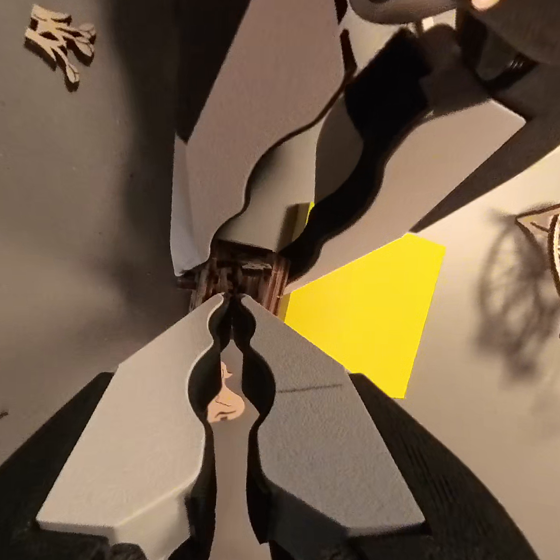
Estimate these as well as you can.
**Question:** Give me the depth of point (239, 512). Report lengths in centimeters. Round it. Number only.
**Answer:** 18

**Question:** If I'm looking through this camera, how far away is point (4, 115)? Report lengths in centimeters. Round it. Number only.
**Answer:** 13

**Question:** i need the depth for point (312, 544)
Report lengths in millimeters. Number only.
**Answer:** 64

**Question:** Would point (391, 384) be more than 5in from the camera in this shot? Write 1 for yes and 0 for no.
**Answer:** 1

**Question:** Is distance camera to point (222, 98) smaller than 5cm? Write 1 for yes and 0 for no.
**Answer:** 0

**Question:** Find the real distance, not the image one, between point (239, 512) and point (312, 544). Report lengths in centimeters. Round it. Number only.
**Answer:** 13

